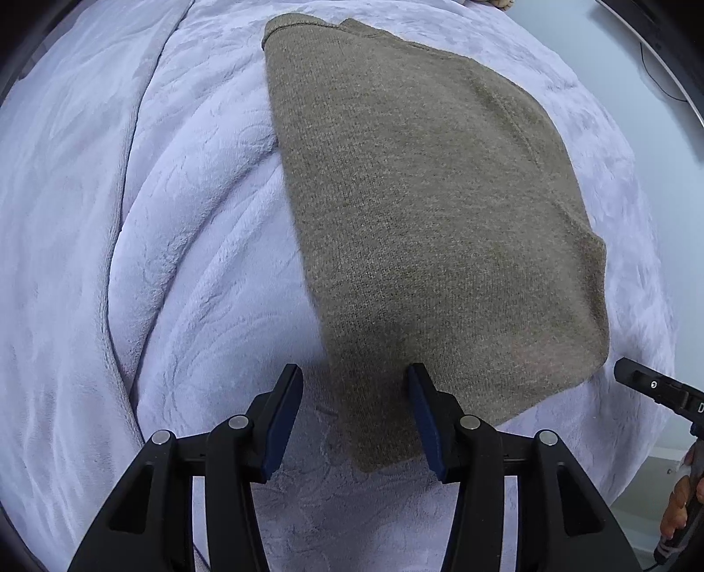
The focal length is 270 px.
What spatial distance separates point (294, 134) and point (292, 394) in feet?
0.409

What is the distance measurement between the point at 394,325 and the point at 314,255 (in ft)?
0.149

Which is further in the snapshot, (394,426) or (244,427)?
(394,426)

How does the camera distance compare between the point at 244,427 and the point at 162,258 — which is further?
the point at 162,258

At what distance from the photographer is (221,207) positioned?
12.0 cm

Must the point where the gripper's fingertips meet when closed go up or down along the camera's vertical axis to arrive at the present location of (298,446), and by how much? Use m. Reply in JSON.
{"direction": "down", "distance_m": 0.033}

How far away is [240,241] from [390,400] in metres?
0.099

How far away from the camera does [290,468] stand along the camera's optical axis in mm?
109

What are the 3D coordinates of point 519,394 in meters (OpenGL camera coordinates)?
(0.089, -0.051, -0.118)

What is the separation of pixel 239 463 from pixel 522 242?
0.164 m

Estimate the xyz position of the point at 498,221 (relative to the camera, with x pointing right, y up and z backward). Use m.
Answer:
(0.081, 0.043, -0.130)

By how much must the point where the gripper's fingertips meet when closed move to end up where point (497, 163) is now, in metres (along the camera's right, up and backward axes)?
(0.090, 0.119, -0.005)

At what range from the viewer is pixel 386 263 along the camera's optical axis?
0.386 feet

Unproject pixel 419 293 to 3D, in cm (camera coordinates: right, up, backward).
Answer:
(3.0, 0.3, -11.8)

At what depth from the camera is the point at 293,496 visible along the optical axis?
0.106 m

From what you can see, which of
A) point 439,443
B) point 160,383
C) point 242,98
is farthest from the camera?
point 242,98

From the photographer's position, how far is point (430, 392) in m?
0.089

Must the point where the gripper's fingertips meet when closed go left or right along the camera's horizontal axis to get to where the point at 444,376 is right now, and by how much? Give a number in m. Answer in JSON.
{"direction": "right", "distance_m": 0.042}

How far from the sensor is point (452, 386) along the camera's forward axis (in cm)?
11.4

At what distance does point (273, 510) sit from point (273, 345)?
8.8cm

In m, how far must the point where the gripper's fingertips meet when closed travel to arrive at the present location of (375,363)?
0.022

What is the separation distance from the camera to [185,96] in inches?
4.99

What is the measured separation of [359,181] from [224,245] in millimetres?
71

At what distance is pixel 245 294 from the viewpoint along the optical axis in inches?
4.50

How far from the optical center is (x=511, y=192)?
5.31 inches

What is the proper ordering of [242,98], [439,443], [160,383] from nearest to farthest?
[439,443]
[160,383]
[242,98]
